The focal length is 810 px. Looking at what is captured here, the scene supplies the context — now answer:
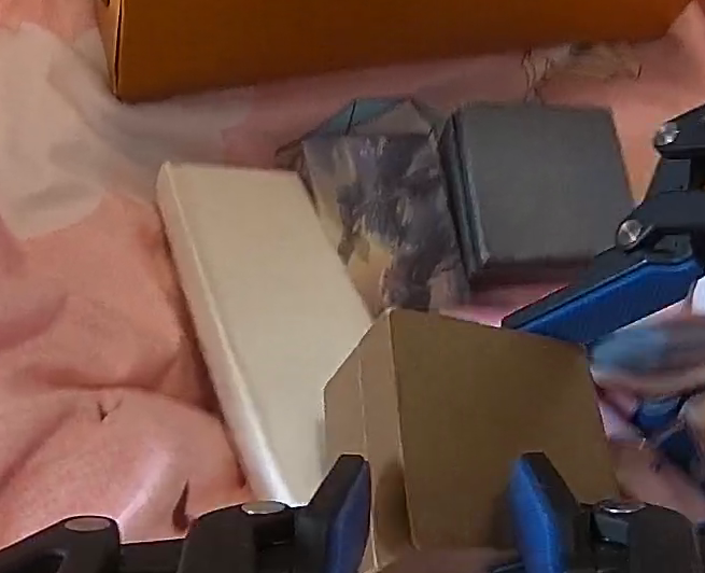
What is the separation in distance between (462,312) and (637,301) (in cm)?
14.3

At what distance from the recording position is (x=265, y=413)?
0.806 feet

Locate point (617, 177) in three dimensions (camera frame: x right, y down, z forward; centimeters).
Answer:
(11.3, -4.7, 33.1)

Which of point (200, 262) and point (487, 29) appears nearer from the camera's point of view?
point (200, 262)

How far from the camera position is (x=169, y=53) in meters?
0.283

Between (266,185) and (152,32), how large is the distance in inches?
2.84

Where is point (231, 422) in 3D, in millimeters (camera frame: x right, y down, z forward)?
(-39, 43, 252)

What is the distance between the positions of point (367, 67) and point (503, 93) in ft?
0.214

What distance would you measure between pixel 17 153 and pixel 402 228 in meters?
0.151

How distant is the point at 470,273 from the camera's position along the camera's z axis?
12.58 inches

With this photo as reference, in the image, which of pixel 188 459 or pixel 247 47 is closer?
pixel 188 459

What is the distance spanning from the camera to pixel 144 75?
0.290 m

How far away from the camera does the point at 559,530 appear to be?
0.104m

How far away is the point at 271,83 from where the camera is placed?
12.78 inches

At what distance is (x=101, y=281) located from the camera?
0.823 ft

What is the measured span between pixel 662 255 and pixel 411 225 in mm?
166

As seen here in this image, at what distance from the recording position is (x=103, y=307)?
247 mm

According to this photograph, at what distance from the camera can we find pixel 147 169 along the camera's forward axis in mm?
290

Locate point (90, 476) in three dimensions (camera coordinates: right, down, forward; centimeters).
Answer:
(-7.2, 5.1, 20.9)

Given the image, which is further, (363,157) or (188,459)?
(363,157)

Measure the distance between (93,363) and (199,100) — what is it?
125 millimetres
